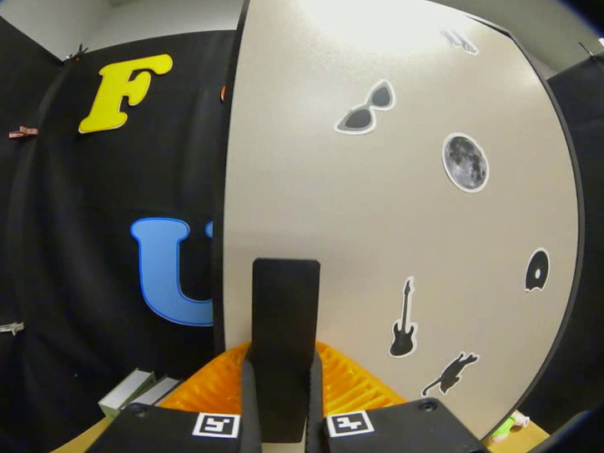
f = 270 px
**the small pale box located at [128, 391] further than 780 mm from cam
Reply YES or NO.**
NO

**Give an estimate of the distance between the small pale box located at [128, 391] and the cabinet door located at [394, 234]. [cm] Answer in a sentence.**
The vector from the small pale box located at [128, 391] to the cabinet door located at [394, 234] has a length of 53.0 cm.

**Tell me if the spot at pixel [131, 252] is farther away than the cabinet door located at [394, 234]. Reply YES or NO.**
YES

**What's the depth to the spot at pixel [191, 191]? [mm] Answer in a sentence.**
Seen from the camera, the spot at pixel [191, 191] lies at a depth of 593 mm.

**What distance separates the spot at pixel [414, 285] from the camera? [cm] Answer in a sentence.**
From the viewpoint of this photo, the spot at pixel [414, 285] is 16.6 cm away.

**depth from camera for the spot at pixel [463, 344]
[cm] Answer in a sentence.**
From the lens, the spot at pixel [463, 344] is about 16.9 cm away.

